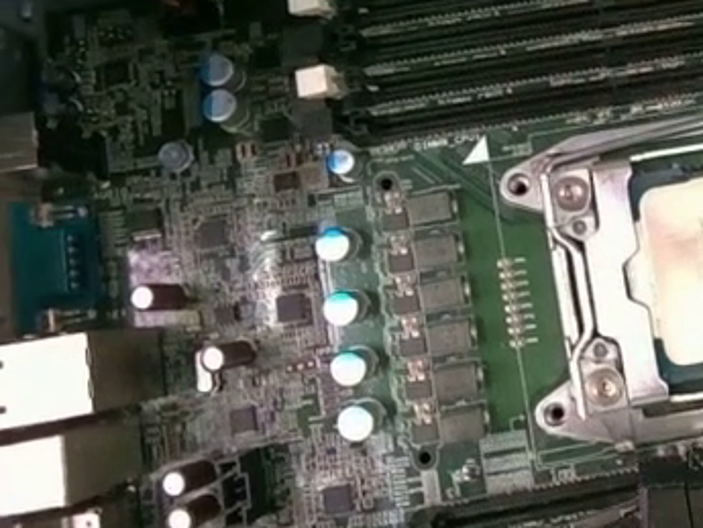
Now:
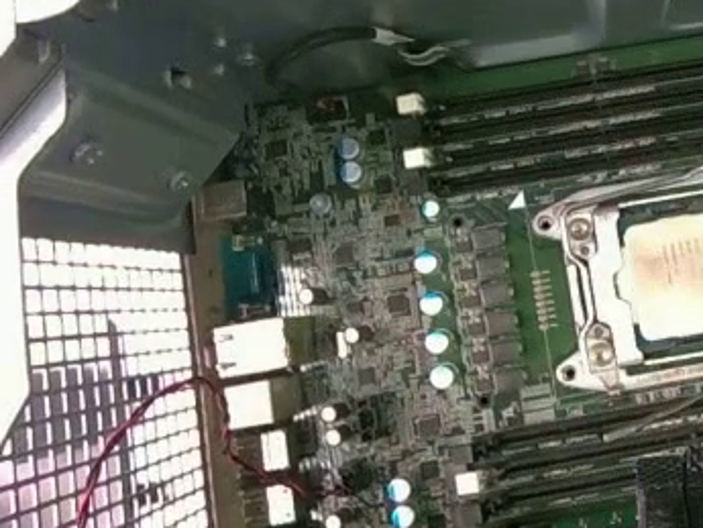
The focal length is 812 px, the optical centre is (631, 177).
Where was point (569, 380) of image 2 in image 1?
[555, 425]
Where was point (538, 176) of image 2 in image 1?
[509, 114]
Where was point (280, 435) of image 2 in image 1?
[91, 519]
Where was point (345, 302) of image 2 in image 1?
[212, 306]
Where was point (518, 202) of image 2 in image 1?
[478, 154]
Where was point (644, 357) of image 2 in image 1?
[671, 390]
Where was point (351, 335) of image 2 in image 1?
[212, 357]
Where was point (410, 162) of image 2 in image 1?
[307, 87]
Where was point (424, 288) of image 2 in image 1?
[332, 284]
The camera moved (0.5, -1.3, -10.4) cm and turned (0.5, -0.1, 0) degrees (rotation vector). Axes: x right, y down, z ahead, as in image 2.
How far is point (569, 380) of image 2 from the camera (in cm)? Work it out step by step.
Same point in image 1: (555, 425)
Lens distortion: small
With the camera's turn undone = (555, 425) rotated by (-0.5, 0.1, 0) degrees = (556, 433)
Parallax in y = 433 − 380 = 53 px
Pixels from centre = 433 − 177 = 256 px
Depth = (focal length × move down − pixels from centre × move ahead) / parallax = (812 × (-1.3) − 256 × (-10.4)) / 53 = (-1055.6 − (-2662.4)) / 53 = 1606.8 / 53 = 30.3 cm
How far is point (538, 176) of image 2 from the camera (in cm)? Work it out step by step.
Same point in image 1: (509, 114)
Lens distortion: small
With the camera's turn undone = (509, 114) rotated by (-0.5, 0.1, 0) degrees = (511, 121)
Parallax in y = 121 − 176 = -55 px
Pixels from centre = 121 − 177 = -56 px
Depth = (focal length × move down − pixels from centre × move ahead) / parallax = (812 × (-1.3) − (-56) × (-10.4)) / (-55) = (-1055.6 − 582.4) / (-55) = -1638 / (-55) = 29.8 cm
